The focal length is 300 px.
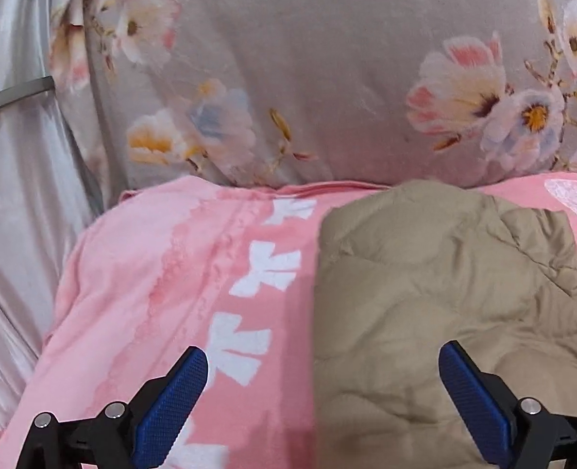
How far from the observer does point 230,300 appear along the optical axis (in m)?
0.410

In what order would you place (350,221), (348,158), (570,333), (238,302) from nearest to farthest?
(570,333), (350,221), (238,302), (348,158)

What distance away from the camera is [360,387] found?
17.3cm

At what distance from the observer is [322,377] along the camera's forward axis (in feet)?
0.651

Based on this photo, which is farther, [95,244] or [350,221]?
[95,244]

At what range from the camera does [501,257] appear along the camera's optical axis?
0.661ft

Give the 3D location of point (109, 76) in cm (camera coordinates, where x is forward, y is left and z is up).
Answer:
(46.7, 37.1, 32.6)

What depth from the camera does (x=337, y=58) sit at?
0.405m

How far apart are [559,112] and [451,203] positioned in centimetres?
44.2

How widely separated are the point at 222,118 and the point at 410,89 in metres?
0.338

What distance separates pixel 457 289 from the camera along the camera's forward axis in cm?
19.3

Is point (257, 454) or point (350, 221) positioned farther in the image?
point (350, 221)

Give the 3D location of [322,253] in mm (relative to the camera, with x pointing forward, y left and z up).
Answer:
(293, -33, -19)

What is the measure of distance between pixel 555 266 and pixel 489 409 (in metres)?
0.223

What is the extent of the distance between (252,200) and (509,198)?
51.0cm

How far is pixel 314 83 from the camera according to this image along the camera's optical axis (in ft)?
1.460

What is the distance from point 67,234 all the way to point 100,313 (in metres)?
0.219

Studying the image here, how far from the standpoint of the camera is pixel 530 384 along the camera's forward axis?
0.124 meters

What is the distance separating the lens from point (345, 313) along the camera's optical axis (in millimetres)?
219

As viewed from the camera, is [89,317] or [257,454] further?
[89,317]

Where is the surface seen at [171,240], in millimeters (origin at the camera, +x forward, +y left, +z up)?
(474, 196, -6)

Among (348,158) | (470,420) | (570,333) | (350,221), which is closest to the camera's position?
(470,420)

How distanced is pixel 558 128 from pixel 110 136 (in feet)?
3.058
